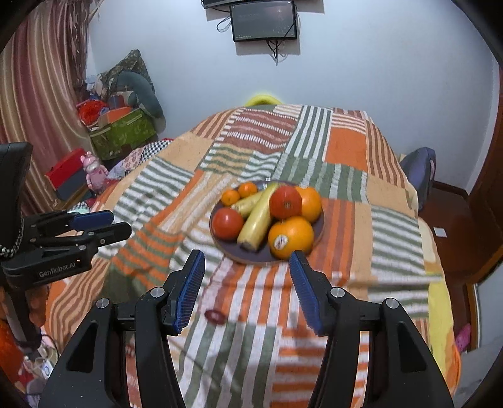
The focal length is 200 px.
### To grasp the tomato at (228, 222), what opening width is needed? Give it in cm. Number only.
4.7

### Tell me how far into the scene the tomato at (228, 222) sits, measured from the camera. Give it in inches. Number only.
11.2

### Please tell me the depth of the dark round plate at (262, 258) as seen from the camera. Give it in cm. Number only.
26.9

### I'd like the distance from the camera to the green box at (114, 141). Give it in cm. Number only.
115.8

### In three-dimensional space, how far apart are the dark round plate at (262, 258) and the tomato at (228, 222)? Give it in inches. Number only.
2.9

